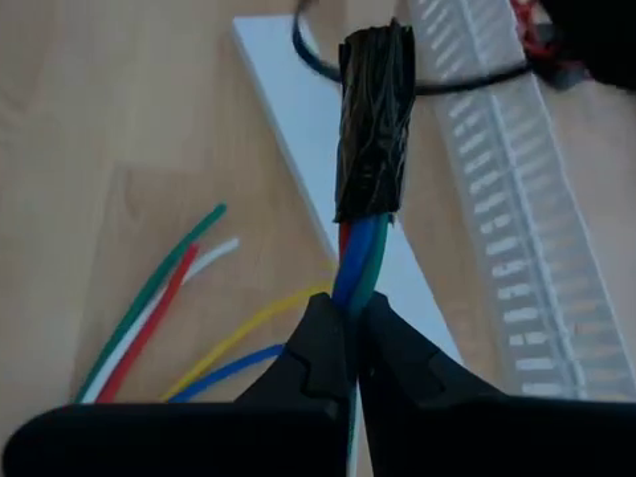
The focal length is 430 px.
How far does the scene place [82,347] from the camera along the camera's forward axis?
17.7 centimetres

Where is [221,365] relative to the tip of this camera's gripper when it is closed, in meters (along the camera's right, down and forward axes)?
(-0.051, 0.040, 0.089)

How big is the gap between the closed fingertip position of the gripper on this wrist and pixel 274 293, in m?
0.114

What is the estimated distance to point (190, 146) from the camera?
22.5 centimetres

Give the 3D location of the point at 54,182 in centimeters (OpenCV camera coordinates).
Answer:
(-12.1, -2.6, 19.1)

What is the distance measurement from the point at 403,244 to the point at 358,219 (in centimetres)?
17.5

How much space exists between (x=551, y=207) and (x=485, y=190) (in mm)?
53

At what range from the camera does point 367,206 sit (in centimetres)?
9.3

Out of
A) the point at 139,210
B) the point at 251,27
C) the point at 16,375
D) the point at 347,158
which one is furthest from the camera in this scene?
the point at 251,27

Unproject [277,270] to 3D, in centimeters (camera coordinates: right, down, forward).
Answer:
(-2.1, 1.7, 22.5)

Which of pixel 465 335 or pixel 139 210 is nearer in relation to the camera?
pixel 139 210

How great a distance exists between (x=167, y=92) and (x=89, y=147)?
5.3 cm

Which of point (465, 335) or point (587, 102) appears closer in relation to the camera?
point (465, 335)

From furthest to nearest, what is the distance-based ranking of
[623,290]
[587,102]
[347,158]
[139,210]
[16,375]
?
[587,102] → [623,290] → [139,210] → [16,375] → [347,158]

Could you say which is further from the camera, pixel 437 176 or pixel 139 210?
pixel 437 176

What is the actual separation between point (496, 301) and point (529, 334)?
28mm

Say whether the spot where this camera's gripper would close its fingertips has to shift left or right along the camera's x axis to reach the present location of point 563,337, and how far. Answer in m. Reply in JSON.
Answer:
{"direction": "right", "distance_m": 0.131}

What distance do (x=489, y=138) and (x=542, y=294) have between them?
102 millimetres

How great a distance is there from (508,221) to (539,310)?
0.055 meters

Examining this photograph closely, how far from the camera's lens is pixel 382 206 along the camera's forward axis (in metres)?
0.093

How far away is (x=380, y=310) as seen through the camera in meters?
0.093

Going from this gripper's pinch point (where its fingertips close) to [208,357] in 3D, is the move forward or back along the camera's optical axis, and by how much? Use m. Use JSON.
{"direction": "forward", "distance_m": 0.088}

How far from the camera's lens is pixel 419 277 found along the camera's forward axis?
0.261 m

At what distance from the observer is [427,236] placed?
10.86 inches

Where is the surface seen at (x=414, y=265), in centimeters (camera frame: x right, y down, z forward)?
(5.8, 1.6, 26.2)

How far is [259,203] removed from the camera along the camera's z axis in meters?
0.232

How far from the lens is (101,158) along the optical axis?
0.668 feet
